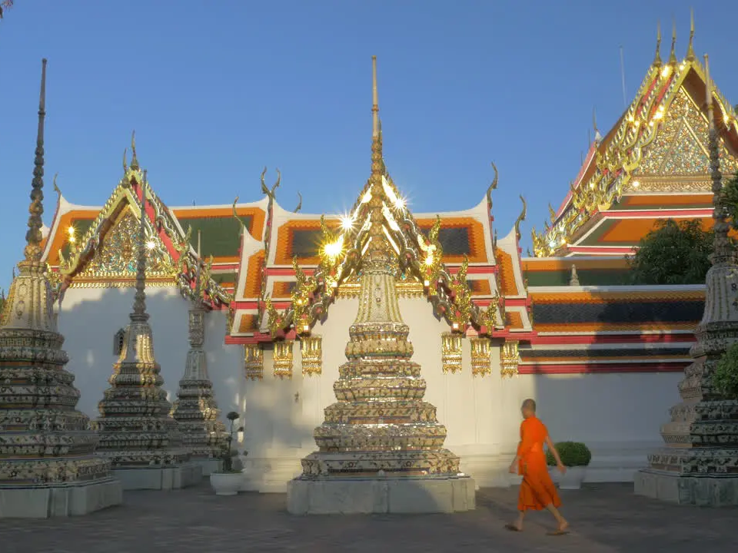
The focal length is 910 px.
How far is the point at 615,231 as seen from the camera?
2898cm

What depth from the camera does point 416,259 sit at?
16146 millimetres

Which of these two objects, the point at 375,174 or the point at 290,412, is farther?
the point at 290,412

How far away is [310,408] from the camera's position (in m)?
16.4

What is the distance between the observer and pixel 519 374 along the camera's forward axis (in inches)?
716

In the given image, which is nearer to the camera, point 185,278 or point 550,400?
point 550,400

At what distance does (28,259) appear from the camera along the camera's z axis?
1245cm

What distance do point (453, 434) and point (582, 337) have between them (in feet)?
12.1

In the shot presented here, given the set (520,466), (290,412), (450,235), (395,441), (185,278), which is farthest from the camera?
(185,278)

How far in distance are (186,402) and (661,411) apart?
11.7 meters

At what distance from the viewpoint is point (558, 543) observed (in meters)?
8.38

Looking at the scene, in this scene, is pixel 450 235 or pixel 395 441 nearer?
pixel 395 441

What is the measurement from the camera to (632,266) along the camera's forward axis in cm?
2580

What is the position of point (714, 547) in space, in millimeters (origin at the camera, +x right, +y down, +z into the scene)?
(3020, 2368, 7910)

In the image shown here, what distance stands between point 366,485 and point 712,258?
20.5 feet

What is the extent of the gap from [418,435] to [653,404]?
28.0ft

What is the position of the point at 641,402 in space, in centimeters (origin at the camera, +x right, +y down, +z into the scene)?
(543, 252, 1806)

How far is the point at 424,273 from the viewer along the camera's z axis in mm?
16159

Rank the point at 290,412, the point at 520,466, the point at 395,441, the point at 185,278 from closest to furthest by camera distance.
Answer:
the point at 520,466
the point at 395,441
the point at 290,412
the point at 185,278

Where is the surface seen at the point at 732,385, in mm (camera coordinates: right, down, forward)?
(4229, 1266, 10534)

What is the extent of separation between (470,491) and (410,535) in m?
2.62

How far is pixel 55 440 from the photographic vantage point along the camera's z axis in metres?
11.5

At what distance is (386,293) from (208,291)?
17.0m
